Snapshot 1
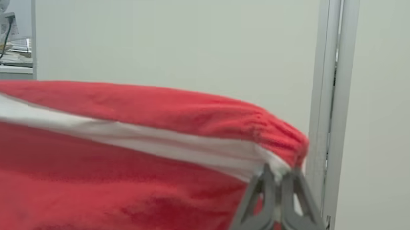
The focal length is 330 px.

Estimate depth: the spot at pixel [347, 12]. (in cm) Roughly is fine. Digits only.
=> 56
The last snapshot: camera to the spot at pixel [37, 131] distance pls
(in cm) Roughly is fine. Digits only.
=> 18
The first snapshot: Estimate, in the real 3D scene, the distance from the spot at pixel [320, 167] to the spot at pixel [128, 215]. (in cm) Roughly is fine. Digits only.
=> 52
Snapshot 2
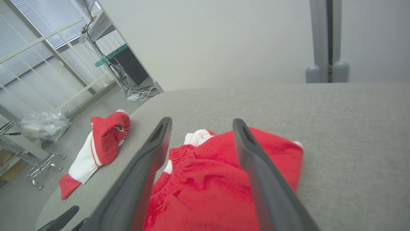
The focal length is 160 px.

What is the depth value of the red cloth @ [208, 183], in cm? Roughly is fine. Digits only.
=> 14
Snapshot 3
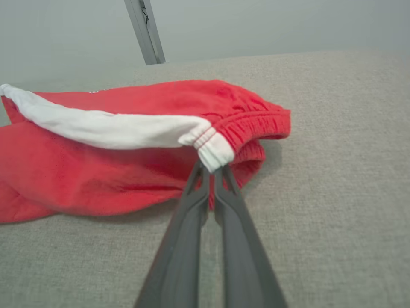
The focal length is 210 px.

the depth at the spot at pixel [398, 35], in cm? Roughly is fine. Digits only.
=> 51
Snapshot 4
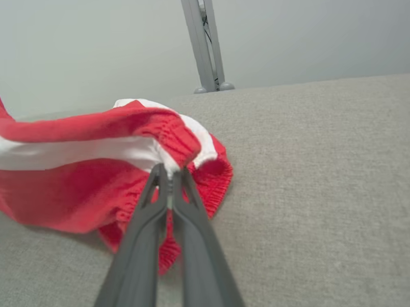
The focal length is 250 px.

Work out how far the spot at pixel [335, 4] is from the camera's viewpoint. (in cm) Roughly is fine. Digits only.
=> 52
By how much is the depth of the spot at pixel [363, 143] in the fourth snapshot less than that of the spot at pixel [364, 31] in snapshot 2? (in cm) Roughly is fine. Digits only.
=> 14
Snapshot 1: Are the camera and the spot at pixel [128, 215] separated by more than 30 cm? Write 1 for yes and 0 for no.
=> 0
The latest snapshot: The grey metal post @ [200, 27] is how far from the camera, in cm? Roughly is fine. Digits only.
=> 61
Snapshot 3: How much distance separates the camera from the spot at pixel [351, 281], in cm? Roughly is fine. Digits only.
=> 11
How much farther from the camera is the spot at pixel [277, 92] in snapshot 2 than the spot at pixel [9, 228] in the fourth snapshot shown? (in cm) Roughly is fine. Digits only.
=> 5
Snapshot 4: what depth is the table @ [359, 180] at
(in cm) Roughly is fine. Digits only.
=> 20
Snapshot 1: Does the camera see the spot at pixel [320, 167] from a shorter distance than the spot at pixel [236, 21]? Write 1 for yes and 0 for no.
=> 1
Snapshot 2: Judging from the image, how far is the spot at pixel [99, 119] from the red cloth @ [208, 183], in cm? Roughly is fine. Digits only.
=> 37
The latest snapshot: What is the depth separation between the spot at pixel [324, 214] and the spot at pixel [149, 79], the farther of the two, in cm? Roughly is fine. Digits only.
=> 54
